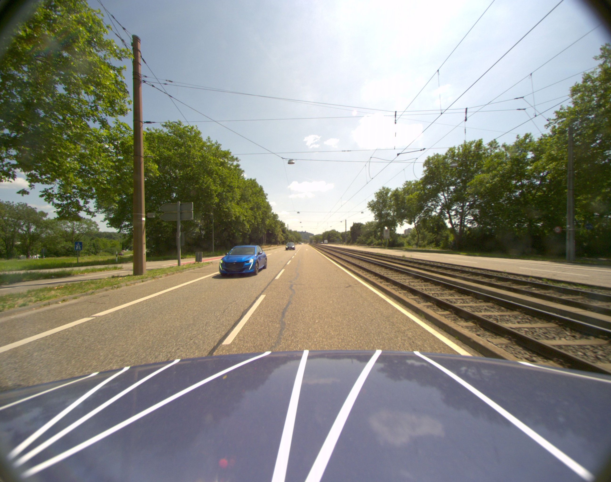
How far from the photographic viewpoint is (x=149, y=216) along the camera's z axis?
10.7 metres

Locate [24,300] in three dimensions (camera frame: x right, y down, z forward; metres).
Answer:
(-8.20, 1.66, 6.24)

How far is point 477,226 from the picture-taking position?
33514 millimetres

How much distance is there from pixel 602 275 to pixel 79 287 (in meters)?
23.0

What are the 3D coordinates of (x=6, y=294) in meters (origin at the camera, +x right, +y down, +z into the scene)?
(-10.14, 1.74, 7.26)

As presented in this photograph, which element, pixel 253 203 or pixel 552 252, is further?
pixel 253 203

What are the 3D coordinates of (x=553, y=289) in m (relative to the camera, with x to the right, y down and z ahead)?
(8.37, 1.56, 7.29)

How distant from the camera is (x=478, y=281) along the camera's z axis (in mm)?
9208

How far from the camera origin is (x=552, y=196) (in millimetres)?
23368

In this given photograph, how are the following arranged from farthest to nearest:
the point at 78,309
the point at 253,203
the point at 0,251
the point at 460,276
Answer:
the point at 0,251 > the point at 253,203 > the point at 460,276 > the point at 78,309

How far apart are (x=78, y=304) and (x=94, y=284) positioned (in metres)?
2.82

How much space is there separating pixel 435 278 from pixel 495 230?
29227mm

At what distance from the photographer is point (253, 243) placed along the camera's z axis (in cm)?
5934

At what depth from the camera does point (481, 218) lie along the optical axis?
1304 inches

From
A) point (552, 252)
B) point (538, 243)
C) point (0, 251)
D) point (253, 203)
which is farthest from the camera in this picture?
point (0, 251)

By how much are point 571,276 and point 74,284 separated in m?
22.1

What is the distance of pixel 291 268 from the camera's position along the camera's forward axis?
1331 cm

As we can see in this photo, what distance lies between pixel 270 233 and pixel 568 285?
69024 millimetres

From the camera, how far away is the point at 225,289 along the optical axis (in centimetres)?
782

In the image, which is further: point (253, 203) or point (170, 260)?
point (253, 203)

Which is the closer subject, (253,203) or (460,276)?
(460,276)

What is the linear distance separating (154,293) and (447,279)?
11.7m

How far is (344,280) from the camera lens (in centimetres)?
904
